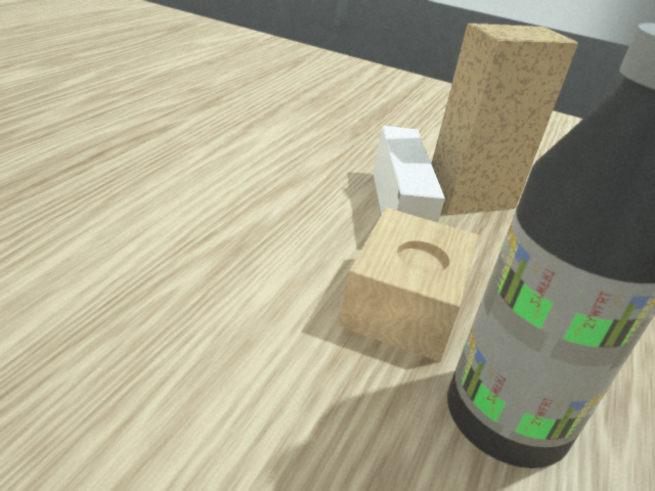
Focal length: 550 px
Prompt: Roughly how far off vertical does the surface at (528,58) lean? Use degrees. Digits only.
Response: 0

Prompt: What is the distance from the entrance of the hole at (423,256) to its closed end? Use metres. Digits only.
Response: 0.005

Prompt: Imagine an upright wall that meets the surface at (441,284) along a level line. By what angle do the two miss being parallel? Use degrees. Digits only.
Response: 90

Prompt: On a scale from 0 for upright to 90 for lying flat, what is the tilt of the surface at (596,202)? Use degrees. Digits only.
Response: 25

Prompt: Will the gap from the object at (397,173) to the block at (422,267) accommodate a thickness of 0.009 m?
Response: Yes.

